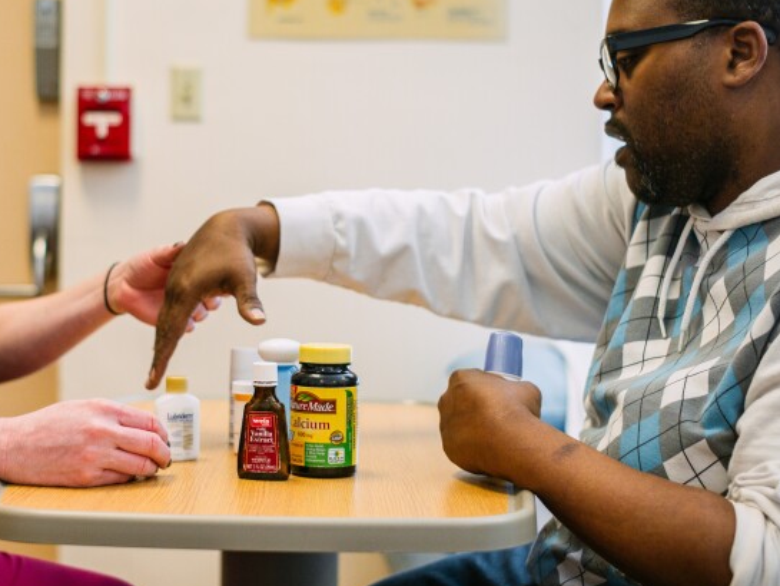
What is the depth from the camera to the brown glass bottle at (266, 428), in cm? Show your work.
Edges: (263, 360), (262, 480)
True size across the line of sight ≈ 14.8 cm
Size in the image = √((263 - 262)² + (480 - 360)²) = 120 px
Focal length ≈ 1180 px
Distance = focal length · true size / size in the image = 1180 · 14.8 / 120 = 145.5 cm
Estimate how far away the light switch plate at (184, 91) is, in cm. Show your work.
Edges: (186, 66), (186, 123)
True size across the line of sight ≈ 13.8 cm
Size in the image = 123 - 66 = 57 px
Distance = focal length · true size / size in the image = 1180 · 13.8 / 57 = 285.7 cm
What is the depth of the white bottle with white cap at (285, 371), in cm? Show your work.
Edges: (291, 339), (288, 426)
True size across the line of sight ≈ 11.7 cm
Size in the image = √((291 - 288)² + (426 - 339)²) = 87 px
Distance = focal length · true size / size in the image = 1180 · 11.7 / 87 = 158.7 cm
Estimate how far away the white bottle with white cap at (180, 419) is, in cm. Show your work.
Edges: (178, 376), (177, 462)
True size across the line of sight ≈ 11.4 cm
Size in the image = √((178 - 177)² + (462 - 376)²) = 86 px
Distance = focal length · true size / size in the image = 1180 · 11.4 / 86 = 156.4 cm
